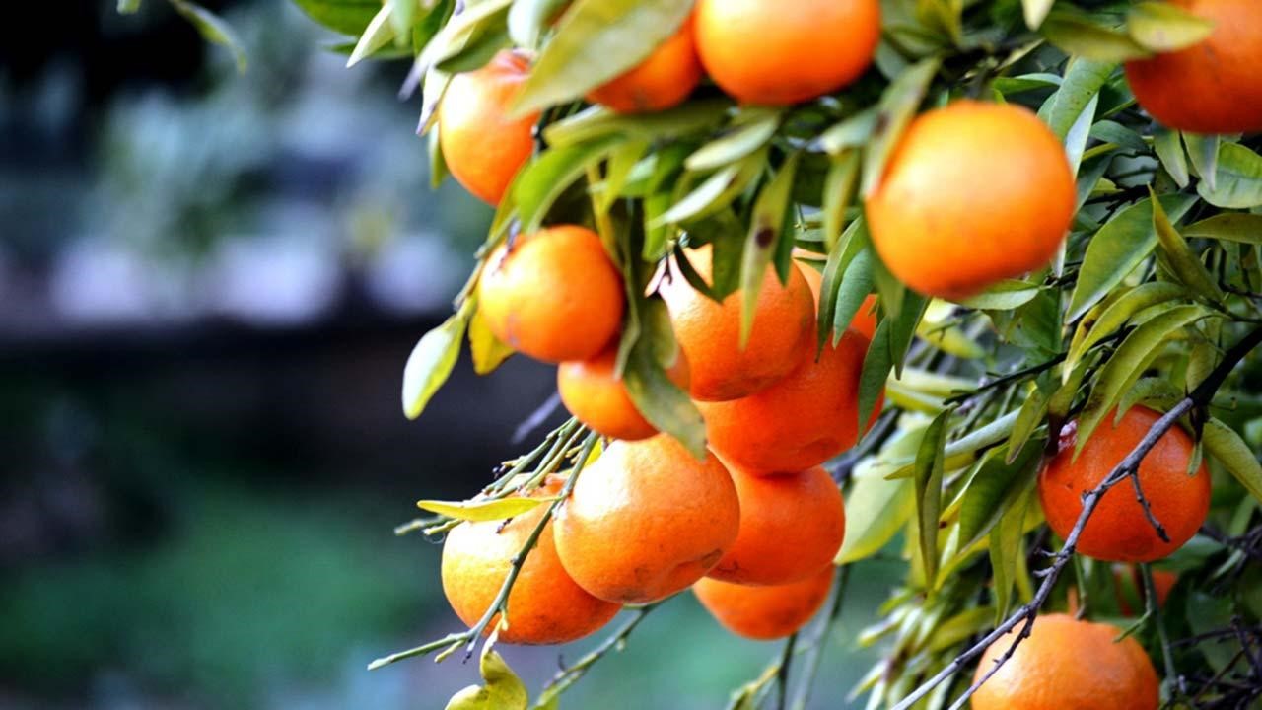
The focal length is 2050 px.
The segment joining the green leaf at pixel (765,238) and the orange at pixel (963,214) has a length of 6 cm.
With pixel (564,341) set to zero depth, the sunlit leaf at pixel (482,508) sits at 15 cm.
The depth of the orange at pixel (963,214) is 60 cm.
The green leaf at pixel (765,238) appears at a camera distance of 63 cm.
Pixel (640,358) and pixel (1102,432) differ in depth, and the closer of them is pixel (640,358).
